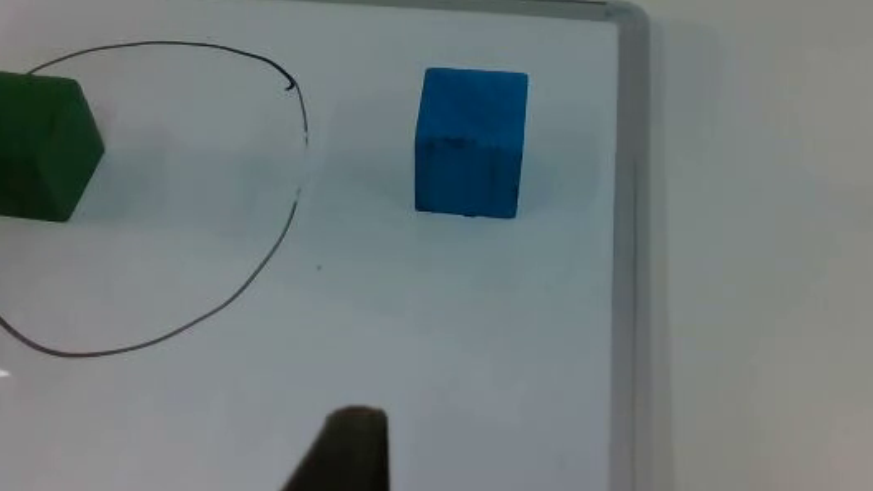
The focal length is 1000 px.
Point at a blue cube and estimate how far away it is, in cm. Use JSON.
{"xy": [470, 143], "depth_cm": 44.4}
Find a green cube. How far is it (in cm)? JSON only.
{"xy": [19, 146], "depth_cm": 45.0}
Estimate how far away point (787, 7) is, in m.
0.584
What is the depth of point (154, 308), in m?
0.452
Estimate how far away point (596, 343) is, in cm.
43.4
